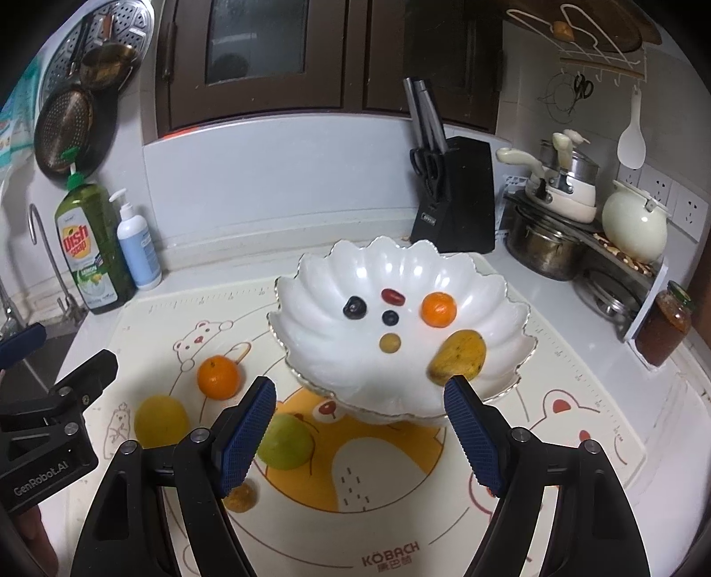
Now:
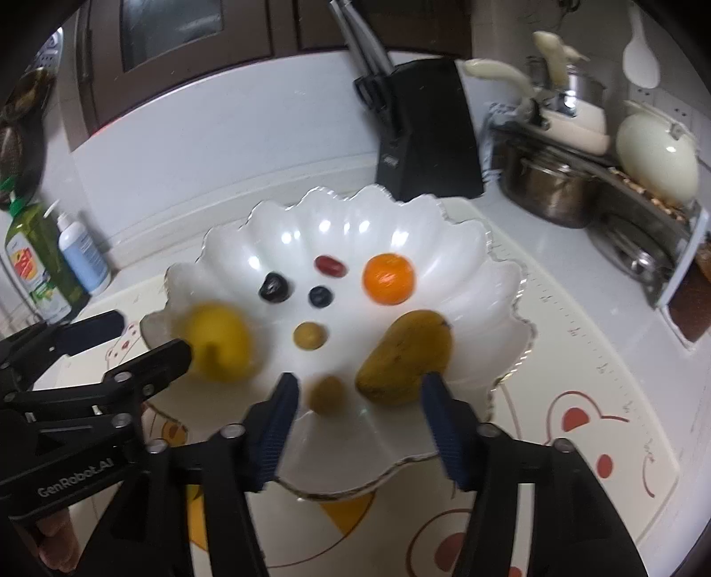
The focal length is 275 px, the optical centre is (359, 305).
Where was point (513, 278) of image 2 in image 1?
[522, 313]
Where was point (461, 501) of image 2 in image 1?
hidden
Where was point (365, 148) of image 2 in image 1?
[406, 204]
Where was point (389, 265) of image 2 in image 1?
[442, 300]
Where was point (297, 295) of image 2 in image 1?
[371, 315]
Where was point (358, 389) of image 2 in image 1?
[430, 377]
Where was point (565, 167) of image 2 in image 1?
[559, 234]
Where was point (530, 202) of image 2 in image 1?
[529, 259]
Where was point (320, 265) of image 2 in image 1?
[386, 295]
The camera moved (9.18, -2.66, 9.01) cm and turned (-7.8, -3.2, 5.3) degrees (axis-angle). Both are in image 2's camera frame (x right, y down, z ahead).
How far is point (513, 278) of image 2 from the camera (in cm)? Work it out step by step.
Same point in image 1: (522, 313)
Lens distortion: too large to triangulate
Depth ≈ 17.0 cm
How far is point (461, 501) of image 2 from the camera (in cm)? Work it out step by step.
Same point in image 1: hidden, so can't triangulate
Depth ≈ 13.1 cm
